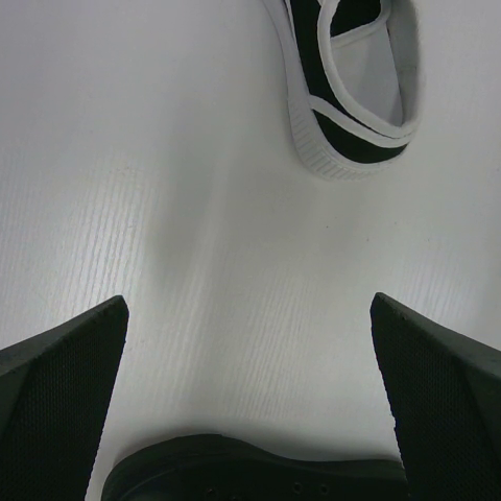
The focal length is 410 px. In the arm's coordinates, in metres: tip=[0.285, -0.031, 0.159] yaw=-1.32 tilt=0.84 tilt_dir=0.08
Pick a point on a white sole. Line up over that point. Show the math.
White sole: at (319, 157)
Going straight down, the gripper lands at: (211, 266)
Error right in the picture: about 0.068 m
Error up in the picture: about 0.073 m
Picture right, in the arm's axes = (cos(yaw), sin(yaw)) = (cos(-1.32), sin(-1.32)) = (0.248, -0.969)
Picture up, in the arm's axes = (-sin(yaw), cos(yaw)) = (0.969, 0.248)
Move = error right * picture right + error up * picture up = 0.068 * (0.248, -0.969) + 0.073 * (0.969, 0.248) = (0.088, -0.048) m
New position = tip + move = (0.285, -0.031) + (0.088, -0.048) = (0.373, -0.079) m
Distance to move = sqrt(0.088^2 + (-0.048)^2) = 0.100 m
Lined up before the move (within 0.02 m)? 0.100 >= 0.02, so no
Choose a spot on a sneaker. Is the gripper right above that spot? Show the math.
Sneaker: at (352, 57)
Going straight down, the gripper lands at: (211, 266)
Error right in the picture: about 0.087 m
Error up in the picture: about 0.136 m
Picture right, in the arm's axes = (cos(yaw), sin(yaw)) = (cos(-1.32), sin(-1.32)) = (0.248, -0.969)
Picture up, in the arm's axes = (-sin(yaw), cos(yaw)) = (0.969, 0.248)
Move = error right * picture right + error up * picture up = 0.087 * (0.248, -0.969) + 0.136 * (0.969, 0.248) = (0.153, -0.051) m
New position = tip + move = (0.285, -0.031) + (0.153, -0.051) = (0.438, -0.082) m
Distance to move = sqrt(0.153^2 + (-0.051)^2) = 0.161 m
Lined up (within 0.02 m)? 0.161 >= 0.02, so no
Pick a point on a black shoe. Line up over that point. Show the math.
Black shoe: at (198, 467)
Going straight down, the gripper lands at: (211, 266)
Error right in the picture: about -0.013 m
Error up in the picture: about -0.135 m
Picture right, in the arm's axes = (cos(yaw), sin(yaw)) = (cos(-1.32), sin(-1.32)) = (0.248, -0.969)
Picture up, in the arm's axes = (-sin(yaw), cos(yaw)) = (0.969, 0.248)
Move = error right * picture right + error up * picture up = -0.013 * (0.248, -0.969) + (-0.135) * (0.969, 0.248) = (-0.134, -0.021) m
New position = tip + move = (0.285, -0.031) + (-0.134, -0.021) = (0.151, -0.052) m
Distance to move = sqrt((-0.134)^2 + (-0.021)^2) = 0.136 m
Lined up before the move (within 0.02 m)? 0.136 >= 0.02, so no
